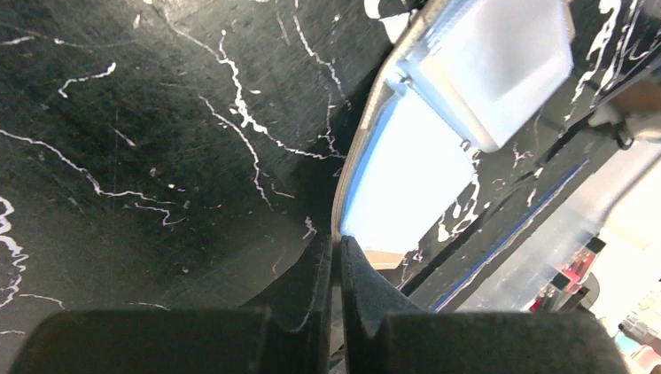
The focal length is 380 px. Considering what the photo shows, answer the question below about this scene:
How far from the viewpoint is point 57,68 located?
0.082 m

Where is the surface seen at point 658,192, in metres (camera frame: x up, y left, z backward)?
(-0.010, -0.563, -0.632)

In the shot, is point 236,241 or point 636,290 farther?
point 636,290

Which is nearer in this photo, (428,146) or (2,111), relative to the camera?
(2,111)

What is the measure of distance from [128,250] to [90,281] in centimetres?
1.4

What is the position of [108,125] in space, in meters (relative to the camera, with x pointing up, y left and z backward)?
(0.015, 0.054, -0.095)

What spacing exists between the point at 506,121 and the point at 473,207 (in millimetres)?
102

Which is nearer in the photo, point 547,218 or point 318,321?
point 318,321

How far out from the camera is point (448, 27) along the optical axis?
12.9cm

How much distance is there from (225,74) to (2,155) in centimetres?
5.3

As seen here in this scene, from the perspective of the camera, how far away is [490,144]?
183 millimetres

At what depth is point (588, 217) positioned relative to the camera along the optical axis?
1.928 feet

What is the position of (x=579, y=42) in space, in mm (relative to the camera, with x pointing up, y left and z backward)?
(87, -149, -225)

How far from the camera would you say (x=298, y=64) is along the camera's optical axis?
117 mm

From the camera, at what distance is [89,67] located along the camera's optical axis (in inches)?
3.36

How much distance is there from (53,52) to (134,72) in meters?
0.016

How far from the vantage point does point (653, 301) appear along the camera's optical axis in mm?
2057

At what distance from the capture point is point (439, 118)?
0.151 meters

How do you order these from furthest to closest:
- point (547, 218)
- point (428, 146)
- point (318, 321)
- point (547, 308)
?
point (547, 308)
point (547, 218)
point (428, 146)
point (318, 321)

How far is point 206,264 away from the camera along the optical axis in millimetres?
141

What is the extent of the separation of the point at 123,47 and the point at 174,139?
0.089 ft

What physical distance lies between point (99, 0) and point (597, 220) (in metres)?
0.791

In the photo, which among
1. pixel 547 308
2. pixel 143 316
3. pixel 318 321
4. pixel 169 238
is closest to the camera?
pixel 143 316
